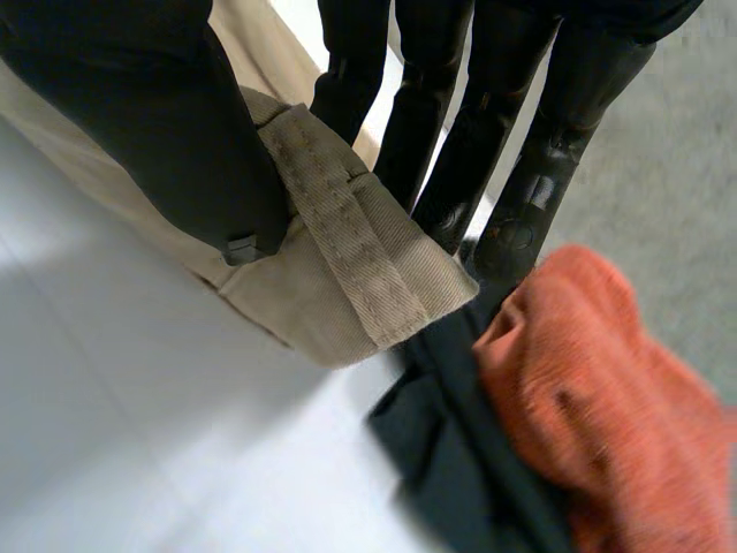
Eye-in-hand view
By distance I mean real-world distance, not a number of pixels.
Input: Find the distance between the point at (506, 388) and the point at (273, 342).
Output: About 11.6 cm apart.
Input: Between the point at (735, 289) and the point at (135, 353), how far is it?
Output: The distance is about 62.7 cm.
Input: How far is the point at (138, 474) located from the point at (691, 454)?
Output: The distance is about 23.2 cm.
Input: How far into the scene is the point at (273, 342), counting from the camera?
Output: Looks like 21.3 cm.
